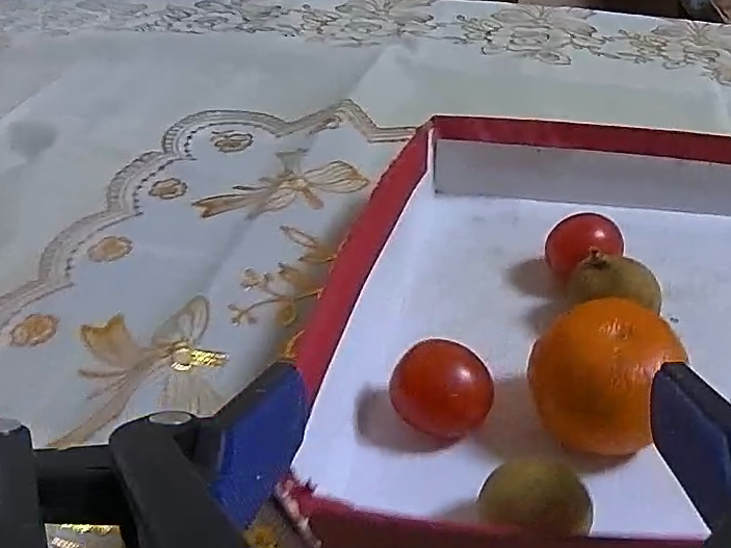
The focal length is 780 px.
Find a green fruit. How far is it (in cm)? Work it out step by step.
Pixel: (529, 491)
Opposite edges: (481, 488), (591, 502)
Span in the image = √((591 - 481)² + (502 - 488)²) = 111 px
Real span ≈ 2.5 cm
Depth = focal length · real span / span in the image = 780 · 2.5 / 111 = 17.6 cm
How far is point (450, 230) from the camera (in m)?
0.304
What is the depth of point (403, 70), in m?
0.462
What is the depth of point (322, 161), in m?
0.345
